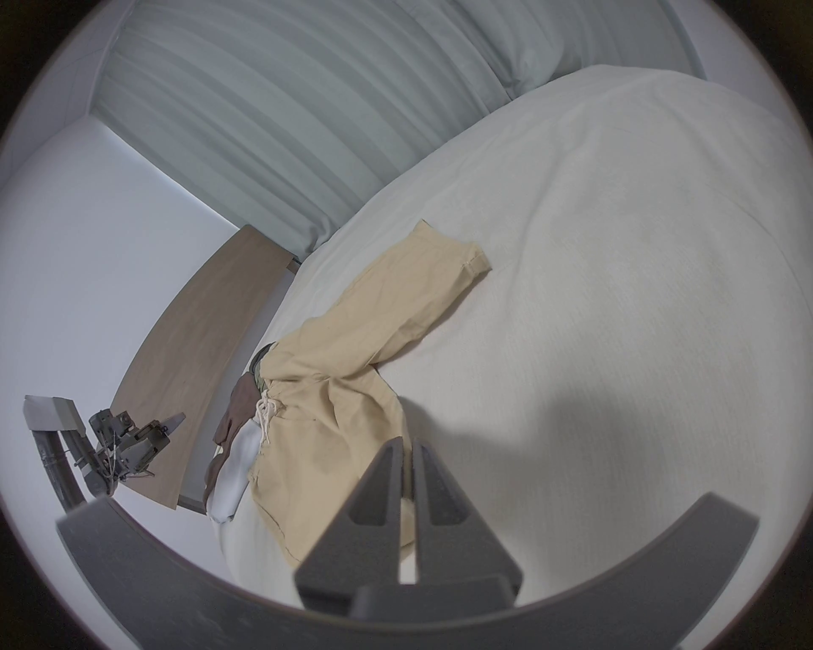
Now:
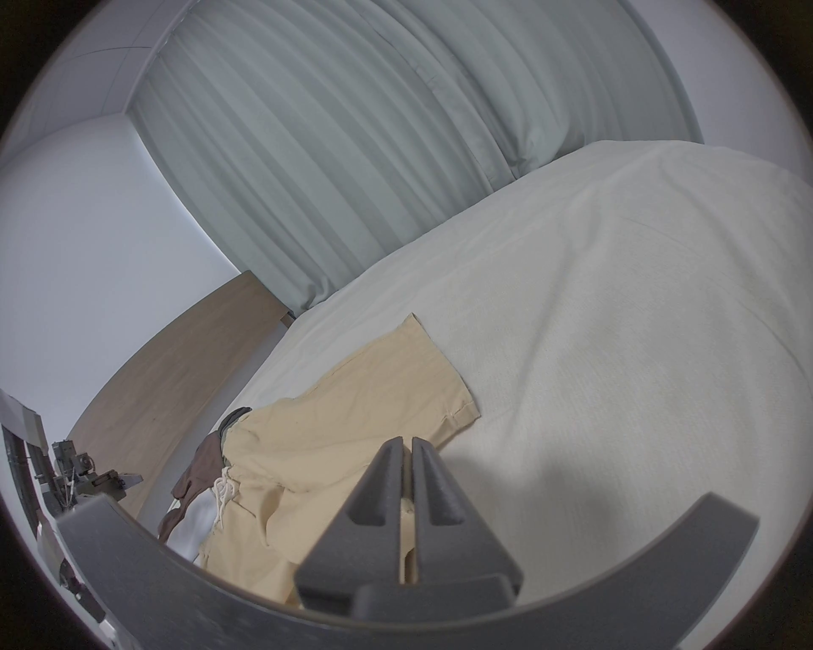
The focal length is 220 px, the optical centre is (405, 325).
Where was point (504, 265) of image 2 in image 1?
[502, 169]
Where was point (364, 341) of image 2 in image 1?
[379, 254]
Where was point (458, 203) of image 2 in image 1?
[454, 126]
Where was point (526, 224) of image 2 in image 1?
[521, 136]
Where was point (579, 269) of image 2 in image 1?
[567, 163]
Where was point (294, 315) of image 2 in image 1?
[299, 260]
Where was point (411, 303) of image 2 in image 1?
[419, 214]
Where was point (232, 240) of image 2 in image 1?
[227, 198]
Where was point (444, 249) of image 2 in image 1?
[445, 167]
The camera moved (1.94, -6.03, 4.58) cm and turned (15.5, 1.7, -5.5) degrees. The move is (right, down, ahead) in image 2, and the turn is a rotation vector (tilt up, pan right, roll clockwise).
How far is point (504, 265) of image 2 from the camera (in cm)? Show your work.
Match in image 1: (502, 169)
Lens distortion: too large to triangulate
Depth by eye: about 31.3 cm
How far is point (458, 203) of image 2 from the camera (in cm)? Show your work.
Match in image 1: (454, 126)
Lens distortion: too large to triangulate
Depth by eye: about 94.4 cm
